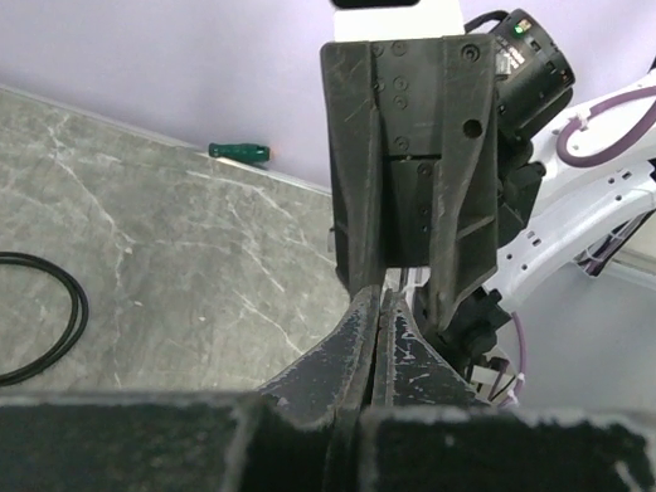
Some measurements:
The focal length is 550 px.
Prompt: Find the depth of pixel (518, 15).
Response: 0.290 meters

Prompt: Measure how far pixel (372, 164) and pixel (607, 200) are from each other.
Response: 0.363 meters

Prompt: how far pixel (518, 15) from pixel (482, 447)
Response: 0.310 meters

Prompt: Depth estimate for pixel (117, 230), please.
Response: 0.667 meters

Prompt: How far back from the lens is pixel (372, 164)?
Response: 0.204 meters

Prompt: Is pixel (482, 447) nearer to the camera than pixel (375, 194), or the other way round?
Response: pixel (482, 447)

